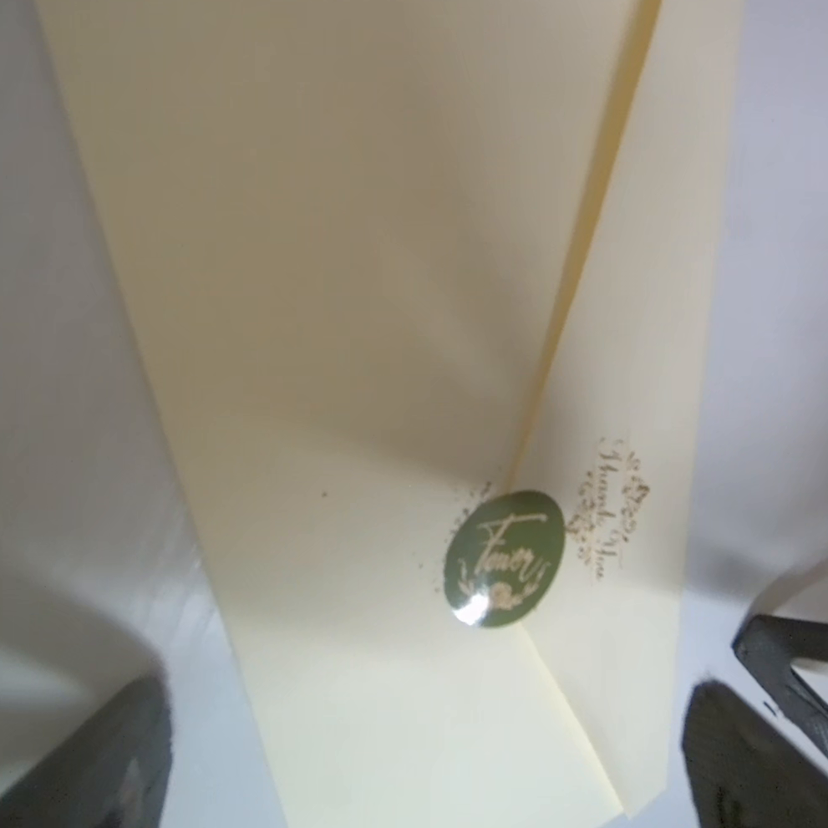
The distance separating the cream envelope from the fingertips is 3.7 inches.
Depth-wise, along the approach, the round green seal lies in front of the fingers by 1.2 inches.
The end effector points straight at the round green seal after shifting 0.7 inches to the right and 0.2 inches up.
